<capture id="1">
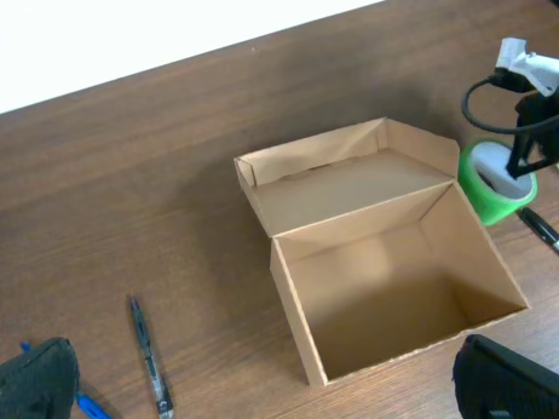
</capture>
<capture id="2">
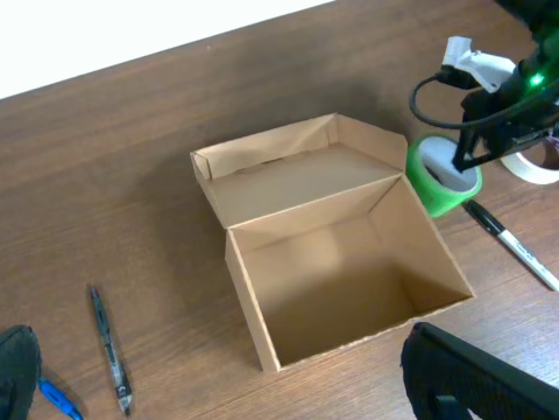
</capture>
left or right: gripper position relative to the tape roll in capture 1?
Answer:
left
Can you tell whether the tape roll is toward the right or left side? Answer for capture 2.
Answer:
right
